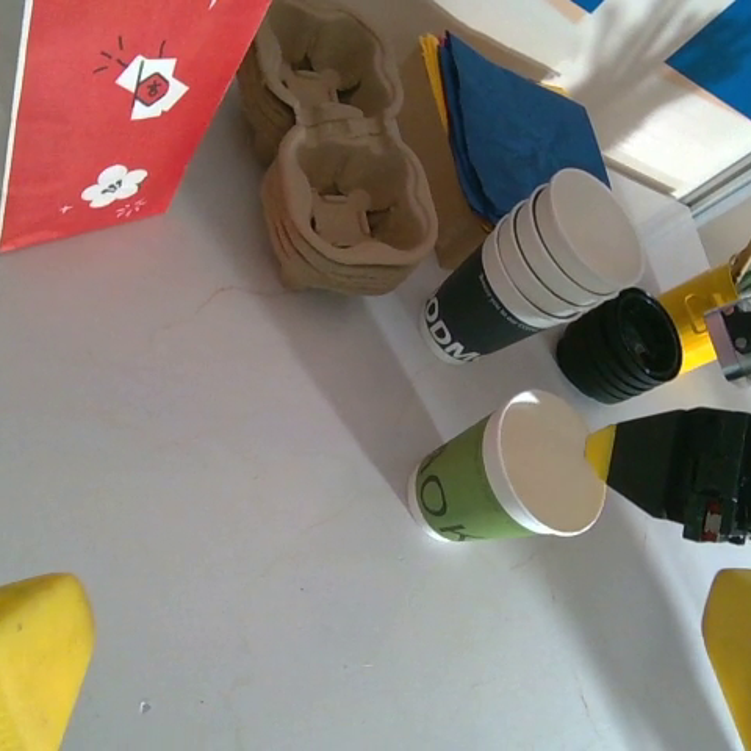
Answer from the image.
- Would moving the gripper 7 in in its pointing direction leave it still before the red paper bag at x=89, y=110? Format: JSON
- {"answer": true}
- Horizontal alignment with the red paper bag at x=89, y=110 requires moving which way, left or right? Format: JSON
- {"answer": "left"}
